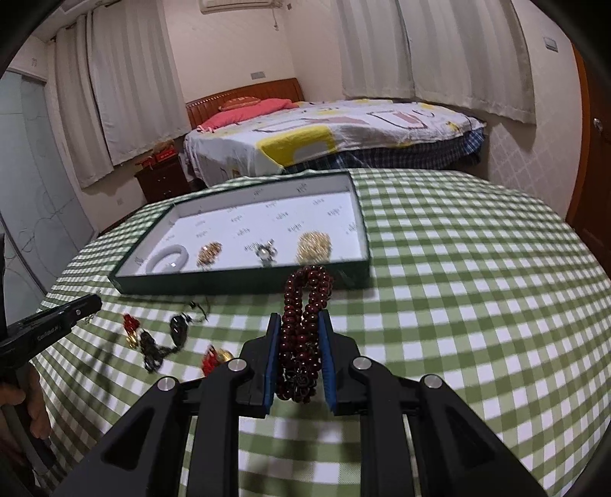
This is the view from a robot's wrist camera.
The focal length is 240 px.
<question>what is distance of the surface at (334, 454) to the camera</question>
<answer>10.5 cm</answer>
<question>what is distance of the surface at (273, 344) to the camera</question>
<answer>9.0 cm</answer>
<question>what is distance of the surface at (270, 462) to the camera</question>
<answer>10.6 cm</answer>
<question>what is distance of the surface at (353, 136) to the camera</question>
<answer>61.3 cm</answer>
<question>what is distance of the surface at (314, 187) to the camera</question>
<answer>35.7 cm</answer>
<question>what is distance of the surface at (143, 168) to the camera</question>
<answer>168.7 cm</answer>
